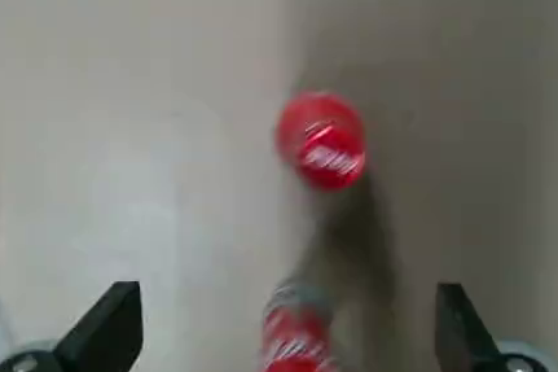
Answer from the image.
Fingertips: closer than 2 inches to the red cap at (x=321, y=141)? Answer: No.
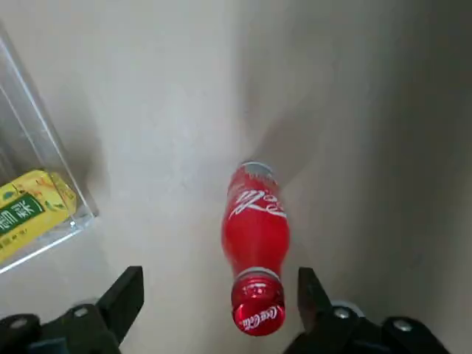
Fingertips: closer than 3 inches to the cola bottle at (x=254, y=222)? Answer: Yes.
